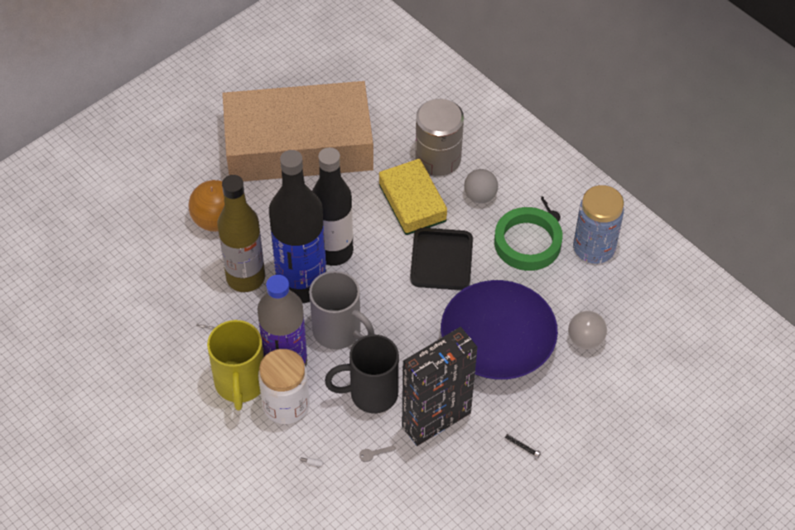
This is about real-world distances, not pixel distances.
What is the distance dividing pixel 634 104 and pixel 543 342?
1.30m

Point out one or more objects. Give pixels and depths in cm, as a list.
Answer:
- jar [284,386]: 205.7 cm
- bolt [523,445]: 211.7 cm

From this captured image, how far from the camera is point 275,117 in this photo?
2.37 metres

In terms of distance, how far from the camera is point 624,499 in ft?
6.83

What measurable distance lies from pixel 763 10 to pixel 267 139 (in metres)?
1.59

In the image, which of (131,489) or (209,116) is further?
(209,116)

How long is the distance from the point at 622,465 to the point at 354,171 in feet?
2.11

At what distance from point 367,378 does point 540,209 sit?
43.9 cm

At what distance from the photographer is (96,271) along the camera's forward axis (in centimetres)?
229.0

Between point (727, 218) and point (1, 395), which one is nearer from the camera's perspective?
point (1, 395)

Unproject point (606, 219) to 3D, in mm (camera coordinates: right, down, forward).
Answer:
(306, -66, 2207)

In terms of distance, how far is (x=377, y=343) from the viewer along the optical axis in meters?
2.12

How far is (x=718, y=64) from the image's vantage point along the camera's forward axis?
135.71 inches

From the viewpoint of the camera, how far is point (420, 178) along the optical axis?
2.35 m

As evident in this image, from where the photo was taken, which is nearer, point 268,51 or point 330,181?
point 330,181

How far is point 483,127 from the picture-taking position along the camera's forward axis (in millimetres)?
2453

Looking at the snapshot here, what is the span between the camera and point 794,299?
308.6 centimetres

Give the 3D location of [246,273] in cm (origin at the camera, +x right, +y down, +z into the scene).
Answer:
(-22.3, 1.3, 222.9)
